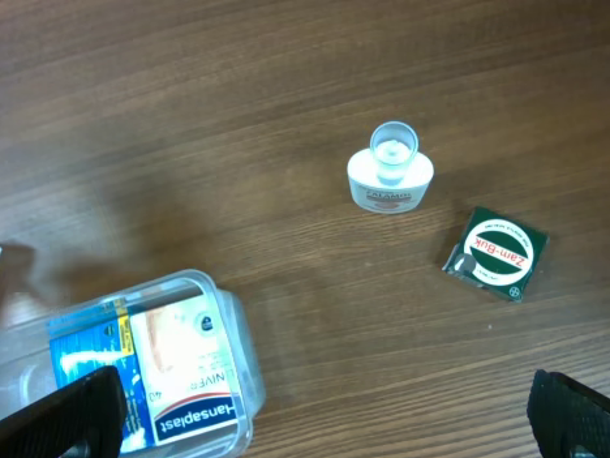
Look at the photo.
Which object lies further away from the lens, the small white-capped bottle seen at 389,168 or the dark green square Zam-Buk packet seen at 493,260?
The dark green square Zam-Buk packet.

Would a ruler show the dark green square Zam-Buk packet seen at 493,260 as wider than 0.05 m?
Yes.

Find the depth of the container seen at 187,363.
About 0.345 m.

